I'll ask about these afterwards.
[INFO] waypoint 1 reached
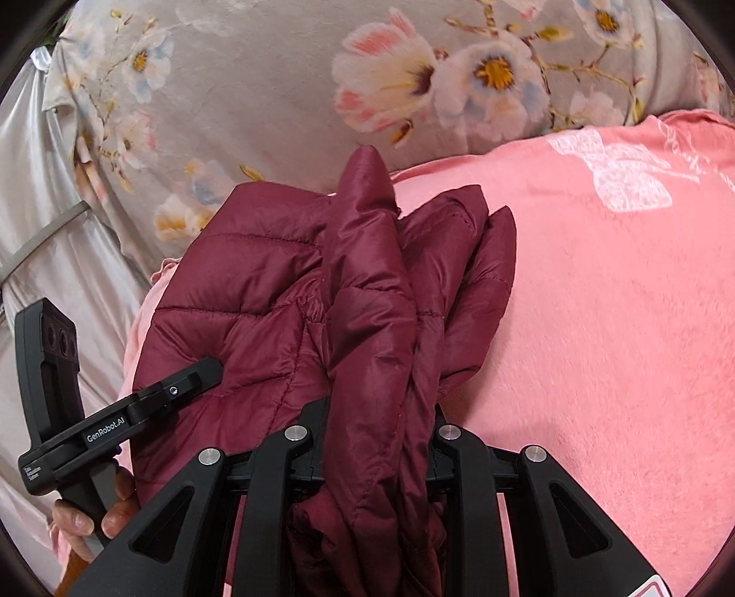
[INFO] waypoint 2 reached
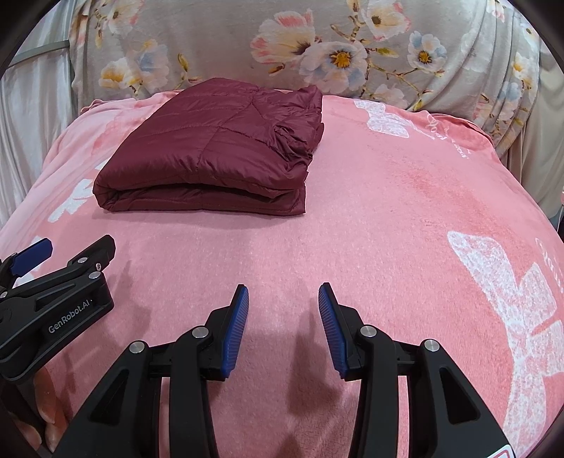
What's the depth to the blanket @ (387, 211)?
21.1 cm

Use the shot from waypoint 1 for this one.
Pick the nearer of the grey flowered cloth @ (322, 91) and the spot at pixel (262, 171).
The grey flowered cloth @ (322, 91)

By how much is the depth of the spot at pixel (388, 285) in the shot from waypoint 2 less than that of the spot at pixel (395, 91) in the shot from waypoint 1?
18.7 cm

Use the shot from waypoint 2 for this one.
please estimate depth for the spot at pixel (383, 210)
21.1 cm

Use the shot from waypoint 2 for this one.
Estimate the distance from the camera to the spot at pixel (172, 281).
14.7 cm

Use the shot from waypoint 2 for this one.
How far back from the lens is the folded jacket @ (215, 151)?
16.7 cm

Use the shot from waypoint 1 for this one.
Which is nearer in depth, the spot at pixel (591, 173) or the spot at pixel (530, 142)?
The spot at pixel (591, 173)

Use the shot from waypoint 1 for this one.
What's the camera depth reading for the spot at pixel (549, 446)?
11.5 cm

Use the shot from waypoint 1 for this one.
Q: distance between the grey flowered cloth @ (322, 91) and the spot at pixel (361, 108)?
6.8 cm

